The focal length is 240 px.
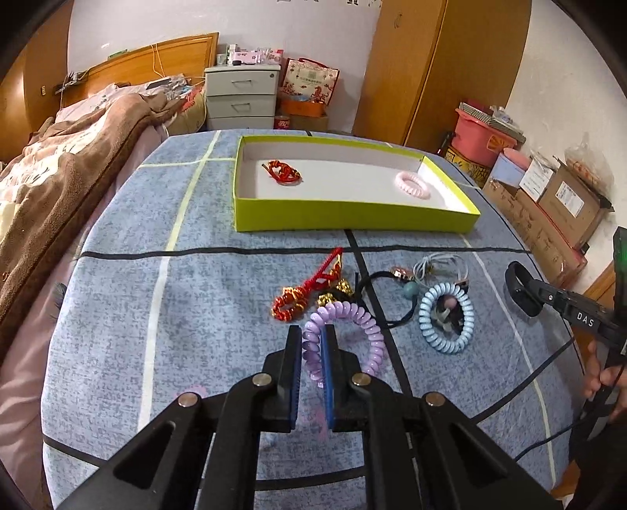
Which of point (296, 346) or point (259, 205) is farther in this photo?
point (259, 205)

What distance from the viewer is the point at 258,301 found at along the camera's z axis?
0.158 meters

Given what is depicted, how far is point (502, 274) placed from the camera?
221 millimetres

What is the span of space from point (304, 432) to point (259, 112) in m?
1.388

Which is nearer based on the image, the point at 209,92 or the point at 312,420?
the point at 312,420

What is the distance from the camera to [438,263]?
0.211 meters

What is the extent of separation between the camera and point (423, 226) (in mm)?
230

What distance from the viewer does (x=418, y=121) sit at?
0.879m

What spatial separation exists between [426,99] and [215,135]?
0.987 metres

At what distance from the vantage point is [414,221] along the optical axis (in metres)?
0.222

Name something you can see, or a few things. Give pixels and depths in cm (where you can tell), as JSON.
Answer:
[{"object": "light blue spiral tie", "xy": [446, 318]}, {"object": "pink spiral tie", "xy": [412, 184]}, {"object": "green tray", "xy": [352, 220], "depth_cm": 20.8}, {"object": "grey cord", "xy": [442, 267]}, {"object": "red knot ornament", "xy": [283, 173], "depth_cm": 25.0}, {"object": "brown blanket", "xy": [66, 173]}]

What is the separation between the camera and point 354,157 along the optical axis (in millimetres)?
310

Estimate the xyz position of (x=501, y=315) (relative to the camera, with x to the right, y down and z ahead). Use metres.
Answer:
(0.191, 0.045, 0.181)

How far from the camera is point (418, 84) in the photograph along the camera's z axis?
2.465 ft

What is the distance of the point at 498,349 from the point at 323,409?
0.164 m

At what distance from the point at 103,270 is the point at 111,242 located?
34 mm

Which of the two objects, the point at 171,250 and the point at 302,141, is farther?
the point at 302,141

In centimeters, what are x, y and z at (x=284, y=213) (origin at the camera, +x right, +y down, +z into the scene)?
(-2.0, -4.5, 18.8)
